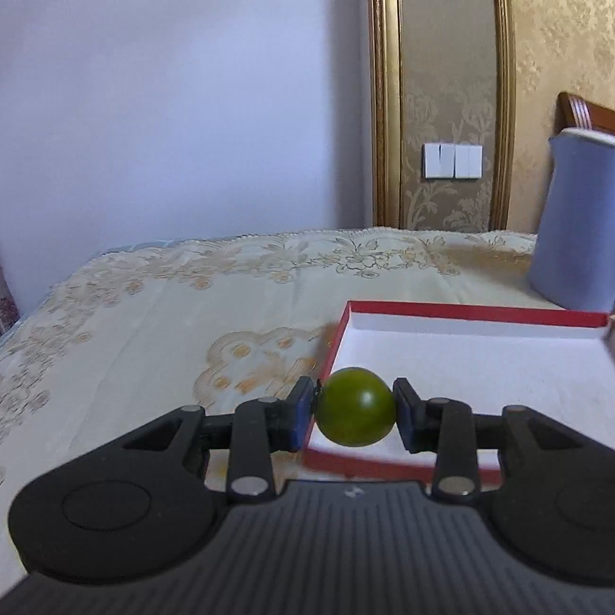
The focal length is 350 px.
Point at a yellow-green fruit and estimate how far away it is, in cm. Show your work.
Position in the image: (356, 404)
Edges: (346, 446), (368, 370)
Apparent size = √((368 − 346)² + (446 − 370)²) = 79 px
True size ≈ 3.1 cm
Depth = focal length × true size ÷ apparent size = 350 × 3.1 ÷ 79 = 13.7 cm
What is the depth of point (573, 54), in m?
0.786
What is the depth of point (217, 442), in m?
0.089
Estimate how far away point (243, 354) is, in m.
0.351
